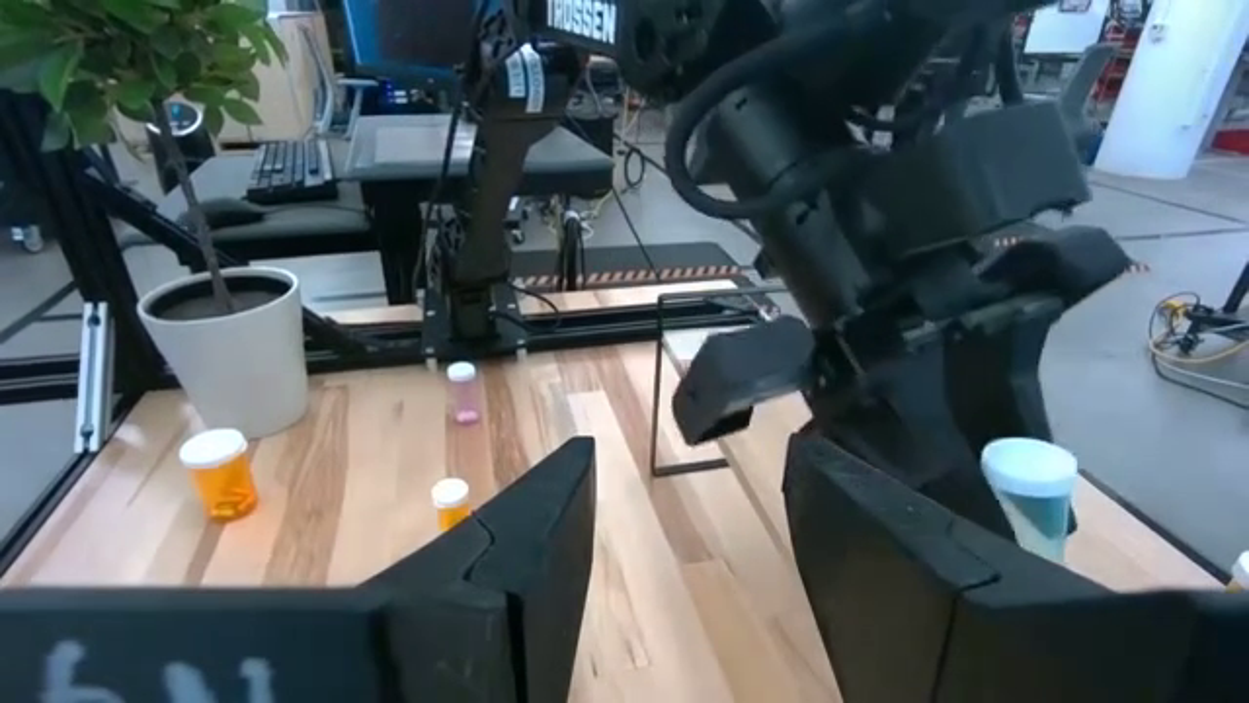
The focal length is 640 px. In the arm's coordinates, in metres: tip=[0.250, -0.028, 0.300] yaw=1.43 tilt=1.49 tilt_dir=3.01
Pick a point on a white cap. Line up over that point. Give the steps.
White cap: at (1029, 467)
Where the gripper would land: below the image
Error right in the image ~ 0.124 m
Error up in the image ~ 0.087 m
Image right, in the arm's axes = (cos(yaw), sin(yaw)) = (cos(1.43), sin(1.43)) = (0.140, 0.990)
Image up, in the arm's axes = (-sin(yaw), cos(yaw)) = (-0.990, 0.140)
Move = error right * image right + error up * image up = 0.124 * (0.140, 0.990) + 0.087 * (-0.990, 0.140) = (-0.069, 0.135) m
New position = tip + move = (0.250, -0.028) + (-0.069, 0.135) = (0.181, 0.107) m
Distance to move = sqrt((-0.069)**2 + 0.135**2) = 0.152 m
Lined up before moving (within 0.02 m)? 0.152 >= 0.02, so no
